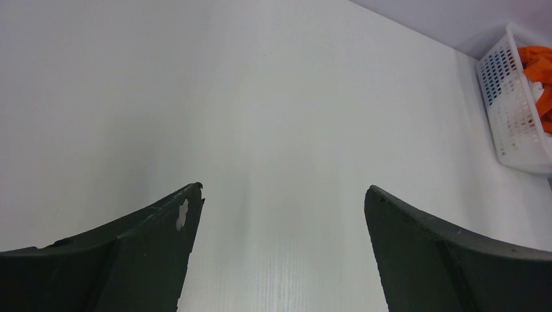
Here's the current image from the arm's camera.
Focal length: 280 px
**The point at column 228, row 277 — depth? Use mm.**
Approximately 321mm.

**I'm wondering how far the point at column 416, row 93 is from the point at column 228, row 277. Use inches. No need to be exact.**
Approximately 20in.

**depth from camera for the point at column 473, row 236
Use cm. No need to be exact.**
Approximately 8cm.

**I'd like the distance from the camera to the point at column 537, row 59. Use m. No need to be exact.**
Approximately 0.57m.

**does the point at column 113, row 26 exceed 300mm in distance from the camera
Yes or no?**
Yes.

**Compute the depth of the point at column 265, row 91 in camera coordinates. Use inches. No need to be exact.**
Approximately 17in.

